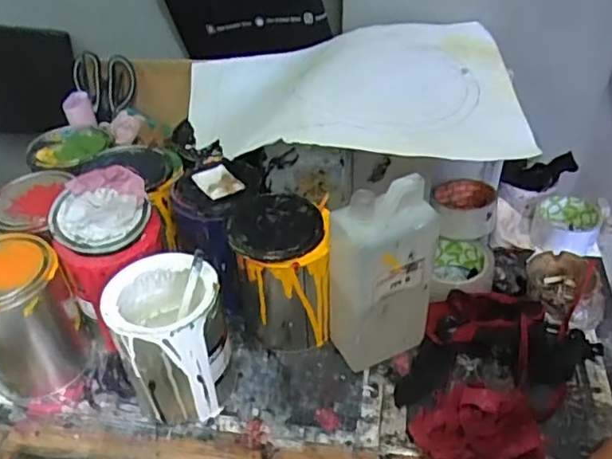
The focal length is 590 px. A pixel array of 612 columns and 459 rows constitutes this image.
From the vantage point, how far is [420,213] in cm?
56.1

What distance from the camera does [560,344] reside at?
66.5cm

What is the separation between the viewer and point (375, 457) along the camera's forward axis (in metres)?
0.577

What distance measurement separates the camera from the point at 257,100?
69.4 centimetres

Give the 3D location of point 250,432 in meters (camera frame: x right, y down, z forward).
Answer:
(-0.056, 0.206, 0.603)

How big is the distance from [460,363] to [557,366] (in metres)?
0.104

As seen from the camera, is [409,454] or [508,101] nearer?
[409,454]

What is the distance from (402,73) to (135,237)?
361 mm

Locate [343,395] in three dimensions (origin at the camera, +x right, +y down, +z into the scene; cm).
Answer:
(4.0, 17.7, 63.0)

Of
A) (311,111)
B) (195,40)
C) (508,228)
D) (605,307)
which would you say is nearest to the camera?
(311,111)

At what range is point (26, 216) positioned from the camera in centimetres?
64.9

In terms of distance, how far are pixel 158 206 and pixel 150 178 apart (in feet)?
0.168

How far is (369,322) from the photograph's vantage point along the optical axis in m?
0.613

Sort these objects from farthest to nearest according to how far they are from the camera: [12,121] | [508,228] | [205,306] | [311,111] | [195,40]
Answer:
[12,121] → [195,40] → [508,228] → [311,111] → [205,306]

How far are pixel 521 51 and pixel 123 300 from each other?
2.273 ft

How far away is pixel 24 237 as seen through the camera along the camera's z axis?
2.034 ft

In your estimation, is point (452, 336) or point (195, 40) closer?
point (452, 336)

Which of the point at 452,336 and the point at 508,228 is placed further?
the point at 508,228

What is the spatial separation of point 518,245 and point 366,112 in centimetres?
30.9

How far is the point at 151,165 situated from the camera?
725mm

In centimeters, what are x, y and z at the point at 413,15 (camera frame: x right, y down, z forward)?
(14.7, -29.4, 81.0)

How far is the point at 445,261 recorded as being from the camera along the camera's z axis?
0.762 meters

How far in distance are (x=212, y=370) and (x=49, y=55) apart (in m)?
0.669
